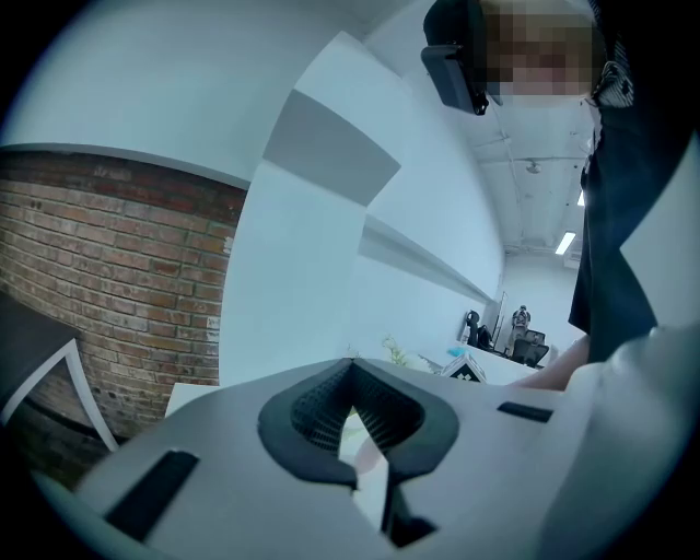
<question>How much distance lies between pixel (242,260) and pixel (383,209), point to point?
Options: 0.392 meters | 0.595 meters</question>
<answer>0.595 meters</answer>
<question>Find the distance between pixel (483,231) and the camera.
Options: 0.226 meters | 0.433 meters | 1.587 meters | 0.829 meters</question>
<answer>1.587 meters</answer>
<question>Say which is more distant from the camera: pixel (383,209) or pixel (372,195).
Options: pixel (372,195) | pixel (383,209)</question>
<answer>pixel (383,209)</answer>
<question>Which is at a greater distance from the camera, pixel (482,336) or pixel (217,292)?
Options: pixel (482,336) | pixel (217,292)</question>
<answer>pixel (482,336)</answer>
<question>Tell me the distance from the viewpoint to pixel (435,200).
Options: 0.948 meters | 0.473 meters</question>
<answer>0.948 meters</answer>
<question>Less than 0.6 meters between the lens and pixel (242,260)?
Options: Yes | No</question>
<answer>Yes</answer>
